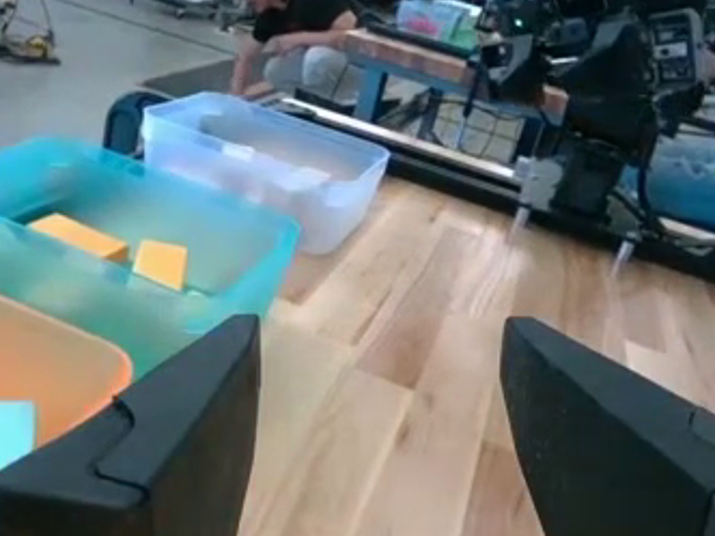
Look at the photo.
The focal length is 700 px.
**Question:** Depth to the spot at pixel [128, 46], please. Answer in m. Leave out the unit.
**Answer:** 4.71

**Question:** Please compute the straight-line distance between the spot at pixel [601, 246] and the spot at pixel [95, 102]. Answer in m. Leave out the unit.
**Answer:** 3.40

**Question:** depth check: the spot at pixel [72, 110] beyond the spot at pixel [601, 246]? Write 1 for yes and 0 for no.
**Answer:** 1

**Question:** Which is closer to the camera if you compare the spot at pixel [95, 102] and the spot at pixel [179, 407]?
**Answer:** spot at pixel [179, 407]

**Question:** Given the spot at pixel [24, 67] and the spot at pixel [524, 293], return the one closer to the camera.
**Answer:** spot at pixel [524, 293]

